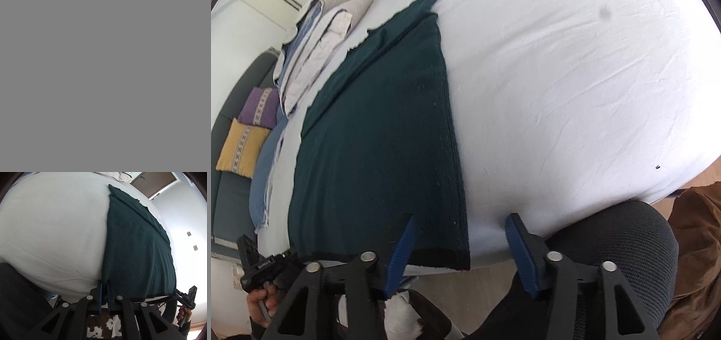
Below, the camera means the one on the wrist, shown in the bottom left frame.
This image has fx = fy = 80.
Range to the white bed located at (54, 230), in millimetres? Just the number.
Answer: 101
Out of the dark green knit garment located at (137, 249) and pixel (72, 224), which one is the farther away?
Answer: dark green knit garment located at (137, 249)
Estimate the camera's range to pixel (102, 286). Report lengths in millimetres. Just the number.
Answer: 108
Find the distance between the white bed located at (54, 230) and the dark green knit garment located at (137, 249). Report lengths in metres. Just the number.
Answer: 0.168
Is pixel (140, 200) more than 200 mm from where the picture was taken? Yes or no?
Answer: Yes.
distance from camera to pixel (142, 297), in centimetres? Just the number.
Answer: 12.8
